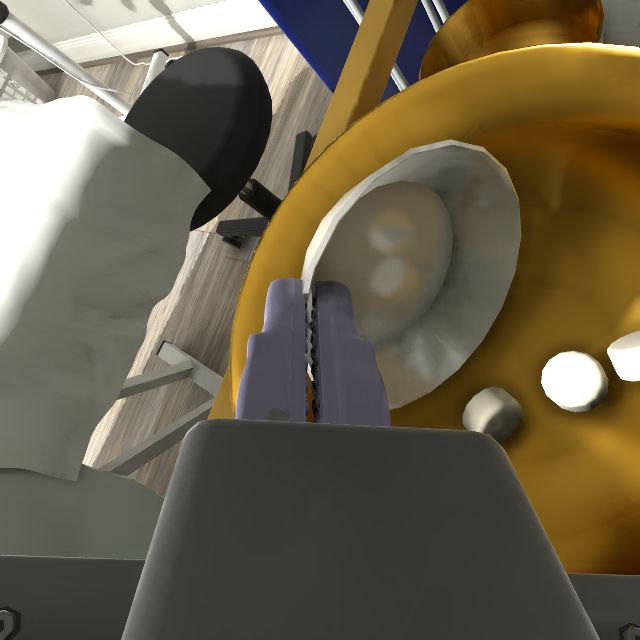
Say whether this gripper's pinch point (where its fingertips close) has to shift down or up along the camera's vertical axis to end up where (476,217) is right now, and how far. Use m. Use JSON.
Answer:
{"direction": "up", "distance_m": 0.033}

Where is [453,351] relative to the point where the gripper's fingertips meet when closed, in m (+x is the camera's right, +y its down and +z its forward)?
(0.058, 0.018, 0.044)

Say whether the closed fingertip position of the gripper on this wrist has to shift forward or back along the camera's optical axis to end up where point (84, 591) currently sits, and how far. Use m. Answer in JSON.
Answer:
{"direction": "back", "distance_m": 0.112}

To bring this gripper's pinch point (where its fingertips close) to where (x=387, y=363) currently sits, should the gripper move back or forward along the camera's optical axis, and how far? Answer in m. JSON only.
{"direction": "forward", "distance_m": 0.039}

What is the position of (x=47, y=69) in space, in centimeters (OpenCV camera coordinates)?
(-126.9, -116.6, 242.6)

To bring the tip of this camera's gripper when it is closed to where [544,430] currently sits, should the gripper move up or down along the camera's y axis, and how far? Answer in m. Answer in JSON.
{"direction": "down", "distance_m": 0.050}

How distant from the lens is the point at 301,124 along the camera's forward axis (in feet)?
4.49

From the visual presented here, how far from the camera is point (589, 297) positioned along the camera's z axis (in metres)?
0.22

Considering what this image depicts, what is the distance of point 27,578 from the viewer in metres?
0.06

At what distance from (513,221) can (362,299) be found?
0.06 m

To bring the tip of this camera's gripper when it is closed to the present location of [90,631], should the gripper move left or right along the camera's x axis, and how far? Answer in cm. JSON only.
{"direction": "left", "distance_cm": 1.9}

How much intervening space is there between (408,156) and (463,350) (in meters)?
0.09

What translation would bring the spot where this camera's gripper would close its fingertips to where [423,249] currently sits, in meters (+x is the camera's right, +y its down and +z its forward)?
(0.043, -0.022, 0.031)

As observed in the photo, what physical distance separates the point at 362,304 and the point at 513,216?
0.06m

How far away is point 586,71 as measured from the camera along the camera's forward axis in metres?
0.17

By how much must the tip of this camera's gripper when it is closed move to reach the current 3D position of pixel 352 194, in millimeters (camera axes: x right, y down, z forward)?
(13, -30, -21)

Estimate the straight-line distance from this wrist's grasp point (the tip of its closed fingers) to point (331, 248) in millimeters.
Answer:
21

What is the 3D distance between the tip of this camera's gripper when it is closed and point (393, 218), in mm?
46

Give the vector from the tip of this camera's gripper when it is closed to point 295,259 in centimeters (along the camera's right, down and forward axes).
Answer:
(-0.7, -2.1, 6.2)

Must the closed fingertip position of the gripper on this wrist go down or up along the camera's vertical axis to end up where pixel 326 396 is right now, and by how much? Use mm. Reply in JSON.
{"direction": "down", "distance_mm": 21}
